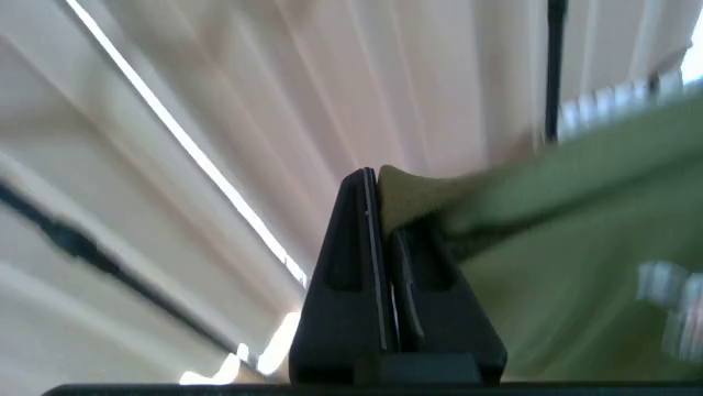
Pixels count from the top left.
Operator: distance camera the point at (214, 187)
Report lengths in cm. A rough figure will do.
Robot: ~71 centimeters
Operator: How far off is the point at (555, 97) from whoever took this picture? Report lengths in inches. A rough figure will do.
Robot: ~24 inches
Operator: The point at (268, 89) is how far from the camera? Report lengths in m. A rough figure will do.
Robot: ~0.65 meters
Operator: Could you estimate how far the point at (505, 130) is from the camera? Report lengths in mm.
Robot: ~964 millimeters
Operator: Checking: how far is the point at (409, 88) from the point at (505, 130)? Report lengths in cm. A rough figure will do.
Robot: ~34 centimeters
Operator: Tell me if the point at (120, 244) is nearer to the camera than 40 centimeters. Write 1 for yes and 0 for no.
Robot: 0
